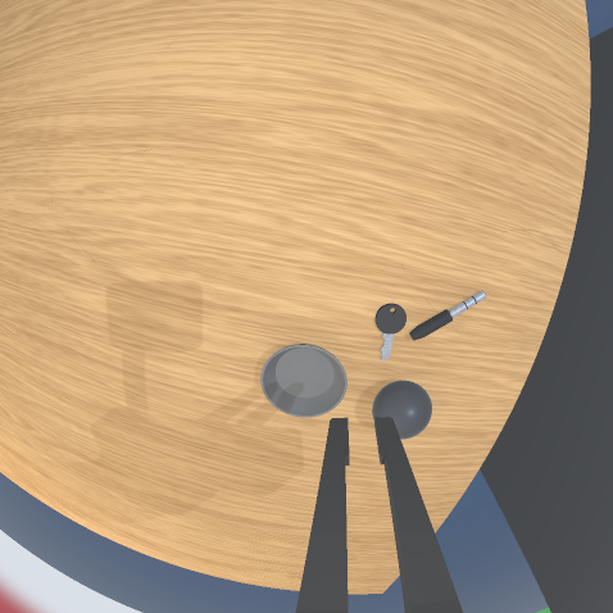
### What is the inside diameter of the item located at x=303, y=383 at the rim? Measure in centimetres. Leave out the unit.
5.5

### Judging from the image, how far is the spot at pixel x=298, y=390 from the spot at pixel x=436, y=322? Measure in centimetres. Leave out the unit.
11.0

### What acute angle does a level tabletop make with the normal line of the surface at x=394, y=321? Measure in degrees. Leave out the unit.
90

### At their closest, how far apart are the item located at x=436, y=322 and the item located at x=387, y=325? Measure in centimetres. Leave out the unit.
0.5

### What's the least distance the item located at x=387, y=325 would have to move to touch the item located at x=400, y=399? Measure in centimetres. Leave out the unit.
1.6

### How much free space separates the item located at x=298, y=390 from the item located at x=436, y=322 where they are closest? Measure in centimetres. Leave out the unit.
5.0

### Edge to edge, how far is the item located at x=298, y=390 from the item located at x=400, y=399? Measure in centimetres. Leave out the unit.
2.1

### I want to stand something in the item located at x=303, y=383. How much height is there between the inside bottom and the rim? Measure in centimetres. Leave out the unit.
1.3

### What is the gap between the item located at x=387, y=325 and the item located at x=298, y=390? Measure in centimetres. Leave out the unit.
2.9

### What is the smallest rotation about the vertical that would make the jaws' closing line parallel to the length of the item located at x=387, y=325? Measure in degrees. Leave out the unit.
88

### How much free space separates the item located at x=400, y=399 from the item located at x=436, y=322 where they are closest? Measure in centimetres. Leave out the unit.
2.9

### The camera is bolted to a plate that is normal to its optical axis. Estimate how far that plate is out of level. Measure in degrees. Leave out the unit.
19

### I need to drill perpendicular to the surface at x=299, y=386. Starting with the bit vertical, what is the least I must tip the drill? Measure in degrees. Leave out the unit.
0

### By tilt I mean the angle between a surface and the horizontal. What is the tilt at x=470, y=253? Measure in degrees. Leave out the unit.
0

